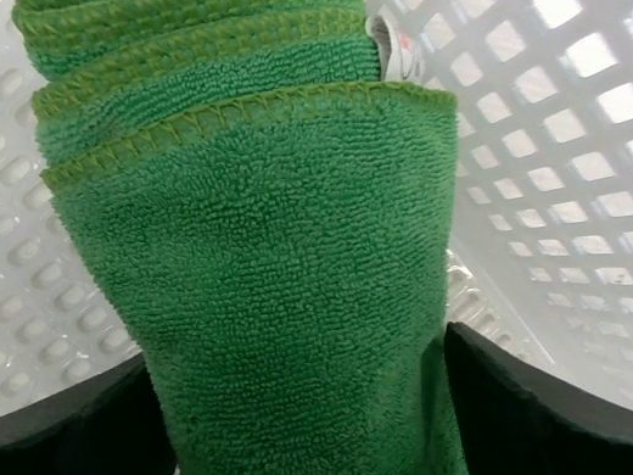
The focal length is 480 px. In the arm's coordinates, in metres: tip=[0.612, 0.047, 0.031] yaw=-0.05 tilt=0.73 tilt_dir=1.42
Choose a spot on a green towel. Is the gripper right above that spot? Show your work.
Green towel: pixel (257, 308)
Spot straight below the gripper: (323, 329)
Gap right in the image ~ -0.014 m
Gap up in the image ~ 0.022 m
Image right, in the arm's axes = (cos(yaw), sin(yaw)) = (cos(-0.05), sin(-0.05)) = (0.999, -0.050)
Image up, in the arm's axes = (-sin(yaw), cos(yaw)) = (0.050, 0.999)
Move = gap right * image right + gap up * image up = -0.014 * (0.999, -0.050) + 0.022 * (0.050, 0.999) = (-0.013, 0.023) m
Target = tip + move = (0.612, 0.047) + (-0.013, 0.023) = (0.599, 0.070) m
Length of the move = sqrt((-0.013)**2 + 0.023**2) = 0.026 m
Lined up (within 0.02 m)? 0.026 >= 0.02, so no
